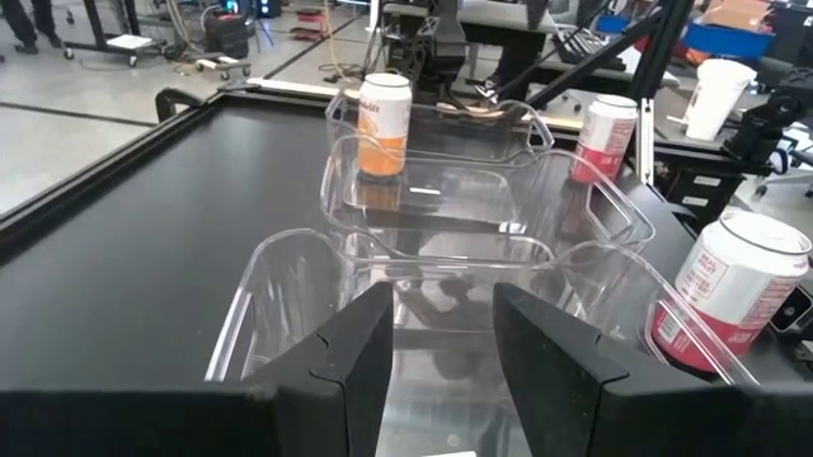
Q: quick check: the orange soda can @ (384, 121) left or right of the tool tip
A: Left
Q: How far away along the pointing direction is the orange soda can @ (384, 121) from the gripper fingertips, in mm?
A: 428 millimeters
